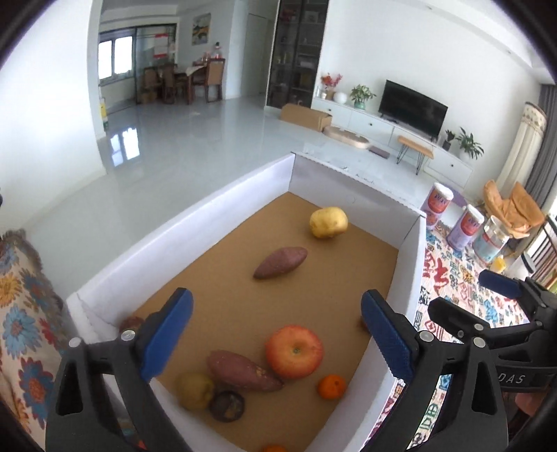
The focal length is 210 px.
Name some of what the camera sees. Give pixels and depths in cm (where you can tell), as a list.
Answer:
- red apple (294, 351): 19.8 cm
- sweet potato (280, 263): 30.7 cm
- yellow pear (328, 222): 36.7 cm
- floral cushion (21, 296)
- dark purple round fruit (227, 405): 16.3 cm
- yellowish fruit (195, 389): 15.9 cm

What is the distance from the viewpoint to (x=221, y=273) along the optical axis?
0.314 m

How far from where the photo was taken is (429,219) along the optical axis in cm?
45.5

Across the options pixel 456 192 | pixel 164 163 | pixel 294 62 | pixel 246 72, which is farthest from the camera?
pixel 246 72

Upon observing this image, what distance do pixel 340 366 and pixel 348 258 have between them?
0.190 metres

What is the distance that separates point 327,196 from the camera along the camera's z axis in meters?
0.439

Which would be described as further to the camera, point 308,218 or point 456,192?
point 456,192

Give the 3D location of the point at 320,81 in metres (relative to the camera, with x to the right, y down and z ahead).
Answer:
(0.627, -2.071, 2.427)

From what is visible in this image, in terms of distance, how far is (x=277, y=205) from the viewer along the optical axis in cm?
45.0

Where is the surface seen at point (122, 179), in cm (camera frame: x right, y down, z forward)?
(-123.7, -41.2, 137.9)

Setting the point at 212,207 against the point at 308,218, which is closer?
the point at 212,207

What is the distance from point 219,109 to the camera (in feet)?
9.620

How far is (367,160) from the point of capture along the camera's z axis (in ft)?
6.858

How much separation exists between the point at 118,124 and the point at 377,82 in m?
3.795

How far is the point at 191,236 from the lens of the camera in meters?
0.284

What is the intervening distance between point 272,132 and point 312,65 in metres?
1.290

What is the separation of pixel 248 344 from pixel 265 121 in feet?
9.391

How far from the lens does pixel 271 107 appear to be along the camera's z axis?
3.019m
